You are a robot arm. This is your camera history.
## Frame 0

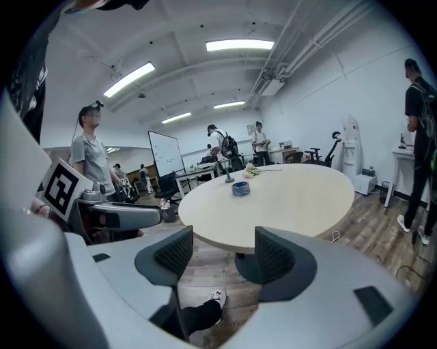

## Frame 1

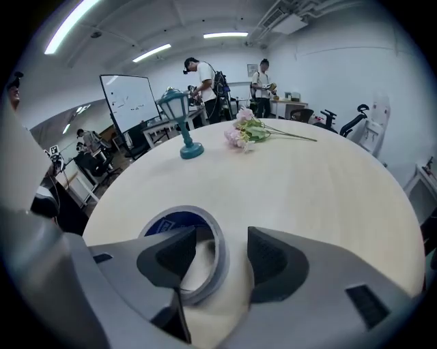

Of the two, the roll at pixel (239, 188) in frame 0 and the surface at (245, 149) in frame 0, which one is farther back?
the surface at (245, 149) in frame 0
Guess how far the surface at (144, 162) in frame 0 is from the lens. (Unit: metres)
The camera is 5.05 metres from the surface at (144, 162) in frame 0.
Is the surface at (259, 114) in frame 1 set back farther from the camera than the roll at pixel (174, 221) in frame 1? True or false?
true
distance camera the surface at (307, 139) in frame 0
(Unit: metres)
2.48 metres.
